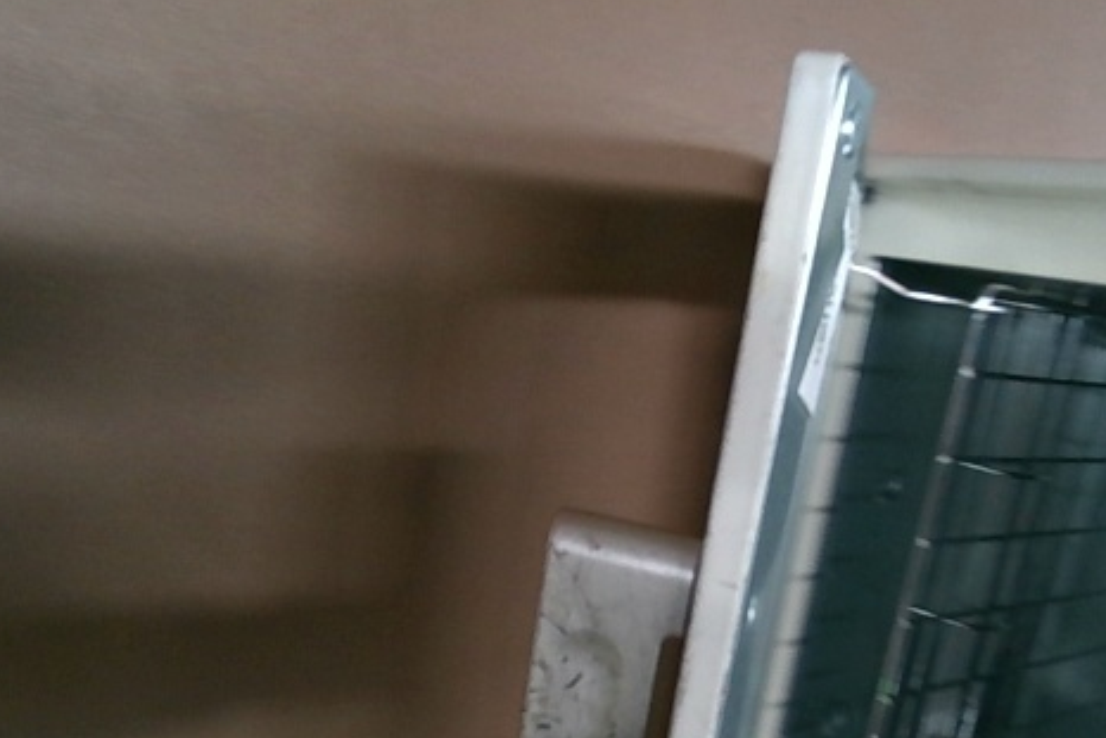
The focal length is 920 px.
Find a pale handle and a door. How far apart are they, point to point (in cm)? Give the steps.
Pale handle: at (604, 622), depth ≈ 15.1 cm
Door: at (763, 471), depth ≈ 13.2 cm
Offset in the image plane ≈ 3.4 cm
Depth offset = 15.1 - 13.2 = 1.9 cm
Distance = √(offset in the image plane² + depth offset²) = √(3.4² + 1.9²) = 3.9 cm
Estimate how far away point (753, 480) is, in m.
0.132
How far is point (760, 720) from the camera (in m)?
0.312
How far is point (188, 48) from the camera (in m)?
0.195
